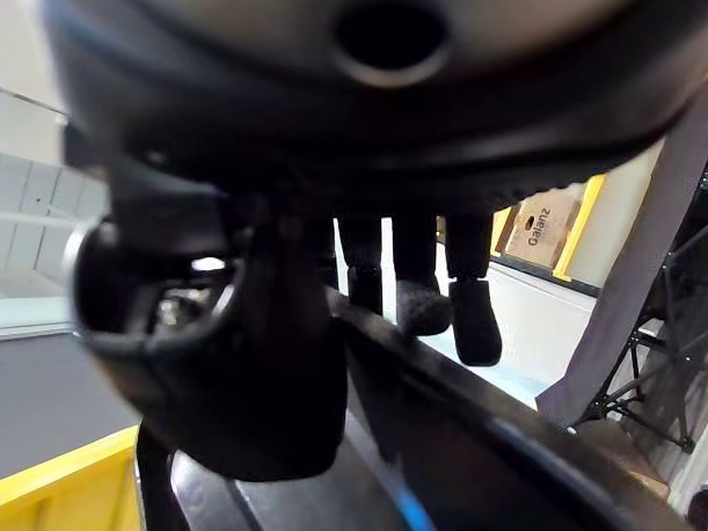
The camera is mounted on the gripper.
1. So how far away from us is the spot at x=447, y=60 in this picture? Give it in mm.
48 mm
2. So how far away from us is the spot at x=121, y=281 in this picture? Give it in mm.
66 mm
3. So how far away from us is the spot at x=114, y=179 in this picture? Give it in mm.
62 mm
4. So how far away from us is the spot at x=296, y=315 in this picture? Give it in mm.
67 mm
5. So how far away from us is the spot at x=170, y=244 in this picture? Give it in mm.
63 mm
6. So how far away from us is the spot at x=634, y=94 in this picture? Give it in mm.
53 mm
